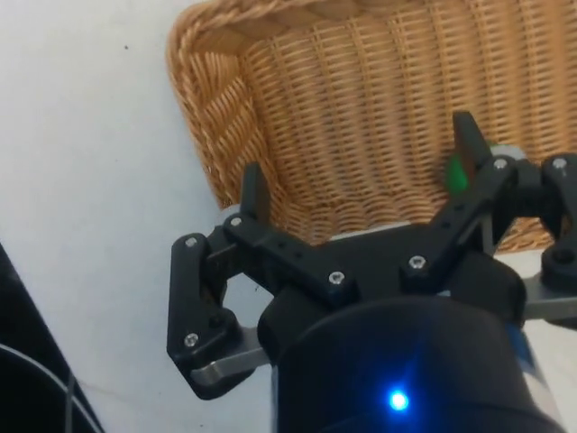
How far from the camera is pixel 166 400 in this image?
0.591 metres

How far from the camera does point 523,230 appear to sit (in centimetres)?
35.5

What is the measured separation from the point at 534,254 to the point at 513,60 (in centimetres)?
15.1

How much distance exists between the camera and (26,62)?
0.399 metres

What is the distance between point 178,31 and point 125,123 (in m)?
0.127

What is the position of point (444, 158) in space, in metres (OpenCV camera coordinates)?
(0.107, -0.047, 0.380)

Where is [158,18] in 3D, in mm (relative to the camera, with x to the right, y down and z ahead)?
(-88, -138, 367)

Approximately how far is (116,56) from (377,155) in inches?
7.68

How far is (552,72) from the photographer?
0.341 m

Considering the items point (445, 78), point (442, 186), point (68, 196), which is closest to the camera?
point (445, 78)

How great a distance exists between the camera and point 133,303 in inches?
20.42

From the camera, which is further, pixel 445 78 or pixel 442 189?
pixel 442 189

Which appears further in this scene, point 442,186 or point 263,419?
point 263,419

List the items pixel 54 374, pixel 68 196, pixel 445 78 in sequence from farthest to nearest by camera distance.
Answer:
pixel 54 374
pixel 68 196
pixel 445 78

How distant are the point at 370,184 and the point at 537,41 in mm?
138

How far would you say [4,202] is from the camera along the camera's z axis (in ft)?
1.556

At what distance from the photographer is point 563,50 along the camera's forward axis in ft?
1.094

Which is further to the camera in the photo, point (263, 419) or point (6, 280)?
point (263, 419)

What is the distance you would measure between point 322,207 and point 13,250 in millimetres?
292

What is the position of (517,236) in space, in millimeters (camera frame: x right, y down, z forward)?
(146, 7, 354)

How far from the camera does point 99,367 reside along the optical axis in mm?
576

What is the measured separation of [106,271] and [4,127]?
148mm

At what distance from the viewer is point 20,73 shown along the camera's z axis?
405mm
